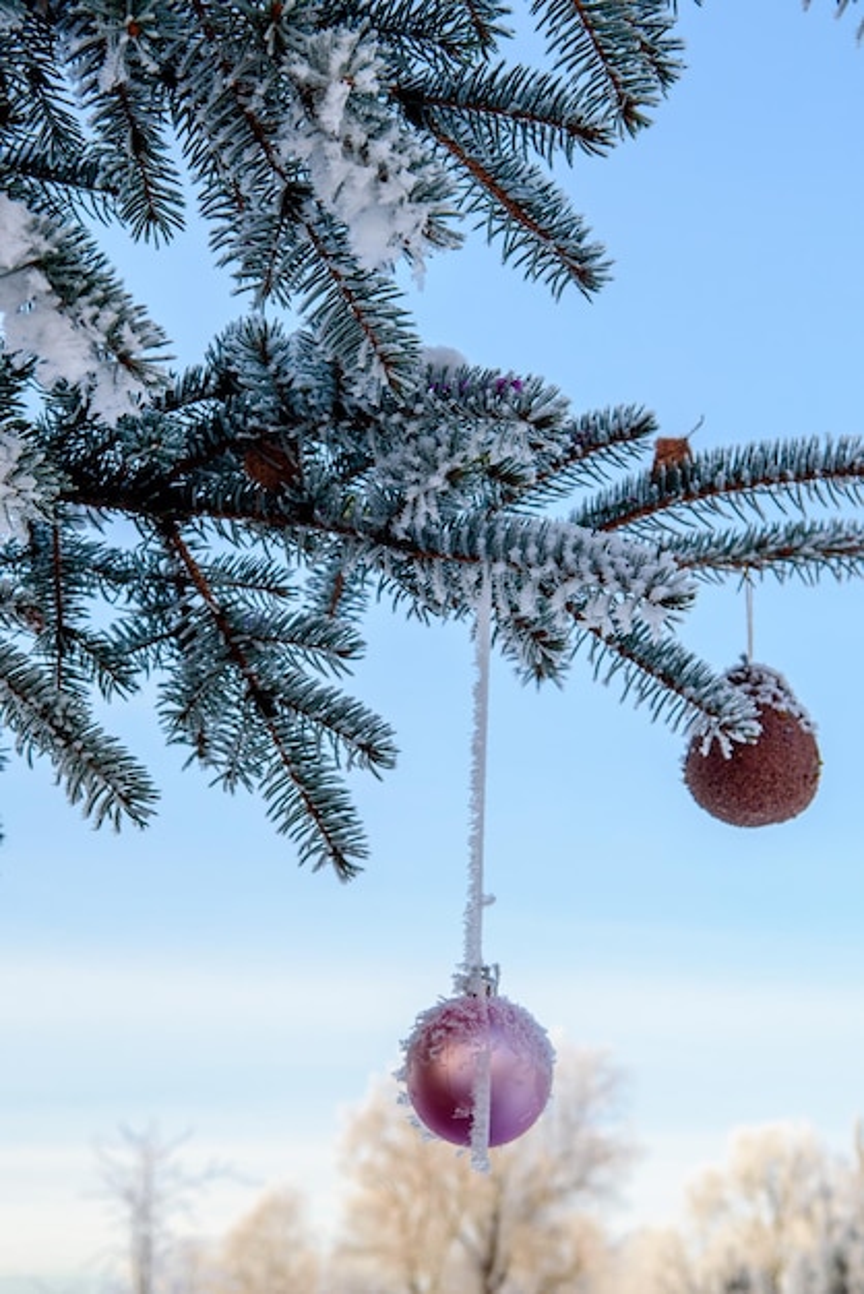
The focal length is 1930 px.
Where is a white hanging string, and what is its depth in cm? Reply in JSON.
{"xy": [474, 881], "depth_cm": 76.5}
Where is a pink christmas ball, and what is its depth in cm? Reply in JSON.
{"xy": [461, 1067], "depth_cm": 74.8}
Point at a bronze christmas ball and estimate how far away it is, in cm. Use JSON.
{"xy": [757, 761], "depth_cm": 82.8}
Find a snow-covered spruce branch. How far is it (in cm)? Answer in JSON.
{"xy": [271, 726], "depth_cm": 83.3}
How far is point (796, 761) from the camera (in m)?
0.835
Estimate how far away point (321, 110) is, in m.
0.596
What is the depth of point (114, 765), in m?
0.793
